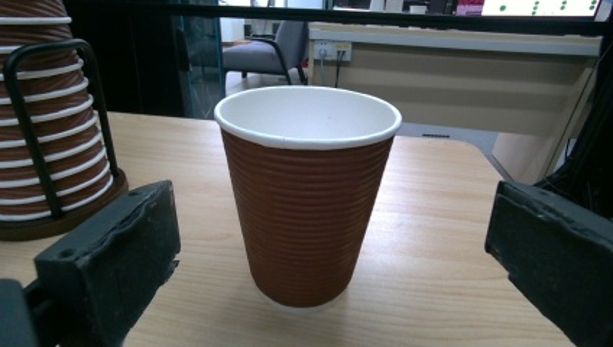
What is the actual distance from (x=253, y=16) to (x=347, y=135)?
3.497ft

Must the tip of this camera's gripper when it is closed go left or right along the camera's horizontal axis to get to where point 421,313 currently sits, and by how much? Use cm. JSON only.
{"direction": "right", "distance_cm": 5.8}

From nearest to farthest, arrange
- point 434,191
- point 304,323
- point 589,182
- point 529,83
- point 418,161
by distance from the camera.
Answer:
point 304,323 → point 434,191 → point 418,161 → point 589,182 → point 529,83

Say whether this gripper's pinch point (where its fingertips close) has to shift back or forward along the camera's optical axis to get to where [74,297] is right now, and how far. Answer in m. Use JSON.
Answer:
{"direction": "back", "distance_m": 0.056}

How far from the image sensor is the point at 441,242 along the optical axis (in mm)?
237

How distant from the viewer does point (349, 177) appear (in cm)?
12.7

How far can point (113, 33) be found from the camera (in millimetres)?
1278

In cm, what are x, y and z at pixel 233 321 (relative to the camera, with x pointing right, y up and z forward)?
(-3.9, -8.0, 17.0)

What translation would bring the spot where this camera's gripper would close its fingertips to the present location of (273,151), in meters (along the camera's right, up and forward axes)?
(-0.021, 0.017, 0.005)

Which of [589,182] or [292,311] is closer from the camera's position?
[292,311]

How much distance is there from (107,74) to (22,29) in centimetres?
143.1

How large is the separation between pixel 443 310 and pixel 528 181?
173.4 cm

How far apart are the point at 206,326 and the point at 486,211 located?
24.2 cm

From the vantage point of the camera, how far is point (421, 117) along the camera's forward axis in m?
1.503

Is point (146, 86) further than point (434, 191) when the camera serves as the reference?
Yes

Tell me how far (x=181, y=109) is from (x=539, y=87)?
5.384ft

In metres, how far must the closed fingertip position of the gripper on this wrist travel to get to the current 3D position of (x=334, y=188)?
0.016

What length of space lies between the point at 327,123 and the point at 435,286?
12.4 centimetres

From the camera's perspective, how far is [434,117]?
149.2cm

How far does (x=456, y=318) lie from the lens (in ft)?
0.582

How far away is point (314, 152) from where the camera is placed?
116 mm

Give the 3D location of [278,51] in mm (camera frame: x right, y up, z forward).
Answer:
(-271, 1249, 3178)

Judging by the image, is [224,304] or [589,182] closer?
[224,304]

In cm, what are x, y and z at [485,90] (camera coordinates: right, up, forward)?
(80.8, 37.7, 139.9)

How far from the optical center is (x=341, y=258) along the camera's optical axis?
15.9 cm

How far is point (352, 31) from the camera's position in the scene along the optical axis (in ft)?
4.528

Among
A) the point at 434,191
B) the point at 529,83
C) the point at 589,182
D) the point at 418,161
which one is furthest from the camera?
the point at 529,83
